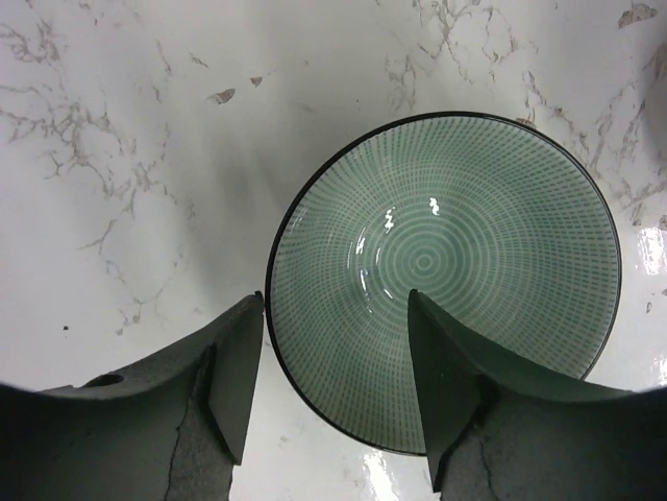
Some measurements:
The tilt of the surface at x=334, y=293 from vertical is 44°.
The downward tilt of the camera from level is 78°.
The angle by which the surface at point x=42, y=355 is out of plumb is 90°.
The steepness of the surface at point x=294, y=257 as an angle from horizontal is 68°.
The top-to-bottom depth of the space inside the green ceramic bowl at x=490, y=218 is 0.047 m.
